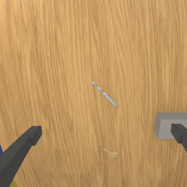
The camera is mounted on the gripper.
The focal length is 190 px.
Operator: What is the distance between the camera and the surface at 108,75? No need to be exact. Answer in a sentence.
Robot: I'd say 0.40 m.
Operator: Work out how much farther the key at 112,153 lies from the camera than the block at 168,119 does. No need to be exact. Tell me briefly.
Robot: Looks like 0.08 m.
Operator: Estimate the real-world distance between the surface at 7,100 and the block at 168,119. No need to be exact. Tell me briefly.
Robot: About 0.39 m, straight-line.
Operator: Please report the distance between the lens and the surface at 95,122. No need to be exact. Tell me briefly.
Robot: 0.44 m from the camera.
Operator: Compute the depth of the surface at 146,144 in camera coordinates. No need to be exact. Tell me briefly.
Robot: Looks like 0.44 m.
Operator: How far would I have to move to get from the surface at 95,122 to the key at 112,153 in a straight line? No need to be exact. Answer in a sentence.
Robot: I'd say 0.09 m.
Operator: From the camera, how far is the surface at 7,100? No need to be exact. Answer in a sentence.
Robot: It's 0.44 m away.
Operator: So how far away from us is the surface at 77,46 in this picture? No need to be exact. Answer in a sentence.
Robot: The camera is 0.39 m from the surface at 77,46.
